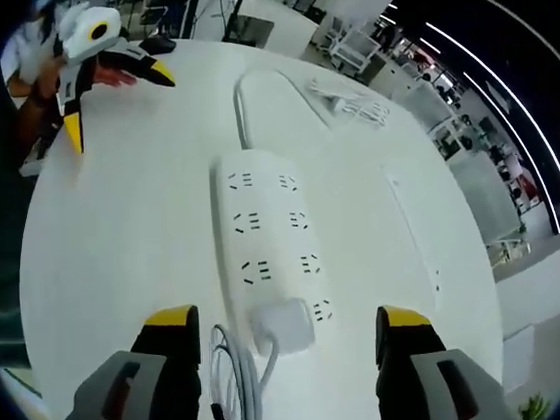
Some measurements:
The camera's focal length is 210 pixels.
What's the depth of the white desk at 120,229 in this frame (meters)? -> 0.161 m.
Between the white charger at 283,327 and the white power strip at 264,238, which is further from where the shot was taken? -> The white power strip.
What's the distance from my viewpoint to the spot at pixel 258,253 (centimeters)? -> 17.7 cm.
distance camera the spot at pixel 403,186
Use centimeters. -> 39.5 cm.
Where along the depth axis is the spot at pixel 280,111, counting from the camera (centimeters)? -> 34.6 cm.
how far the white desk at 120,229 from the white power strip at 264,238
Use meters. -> 0.142 m.
